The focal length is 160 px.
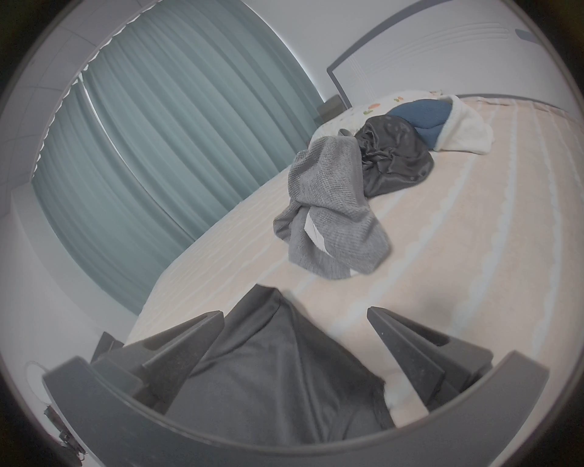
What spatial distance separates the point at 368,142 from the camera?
231 mm

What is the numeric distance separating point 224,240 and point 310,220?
0.436 meters

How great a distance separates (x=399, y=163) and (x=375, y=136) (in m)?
0.069

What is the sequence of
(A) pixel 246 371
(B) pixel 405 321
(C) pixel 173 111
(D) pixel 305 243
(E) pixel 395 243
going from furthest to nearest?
(C) pixel 173 111 > (D) pixel 305 243 > (E) pixel 395 243 > (A) pixel 246 371 > (B) pixel 405 321

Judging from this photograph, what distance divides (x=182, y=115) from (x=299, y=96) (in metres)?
0.988

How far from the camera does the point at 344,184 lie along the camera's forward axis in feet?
0.560

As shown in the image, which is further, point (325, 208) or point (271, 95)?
point (271, 95)

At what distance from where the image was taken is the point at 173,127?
2.948ft

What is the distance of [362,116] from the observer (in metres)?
0.468

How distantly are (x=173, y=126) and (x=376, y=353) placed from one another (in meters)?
1.583

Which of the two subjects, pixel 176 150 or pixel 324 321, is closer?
pixel 324 321

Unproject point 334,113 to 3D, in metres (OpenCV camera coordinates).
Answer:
(0.346, -0.971, 1.055)

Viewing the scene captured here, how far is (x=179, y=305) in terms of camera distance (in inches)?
14.67

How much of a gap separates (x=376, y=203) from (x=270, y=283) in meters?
0.207

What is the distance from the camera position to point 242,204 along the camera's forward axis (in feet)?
2.980

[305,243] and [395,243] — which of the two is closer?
[395,243]

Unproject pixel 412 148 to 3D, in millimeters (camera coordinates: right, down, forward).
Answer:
(207, -147, 208)

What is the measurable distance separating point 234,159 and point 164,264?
4.056 feet

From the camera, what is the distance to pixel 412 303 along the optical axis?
0.353 feet

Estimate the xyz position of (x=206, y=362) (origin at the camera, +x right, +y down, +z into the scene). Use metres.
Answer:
(-0.108, 0.164, 0.152)

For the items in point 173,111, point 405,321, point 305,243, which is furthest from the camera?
point 173,111

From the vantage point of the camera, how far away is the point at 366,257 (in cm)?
13.9

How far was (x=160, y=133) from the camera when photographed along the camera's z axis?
88.0cm
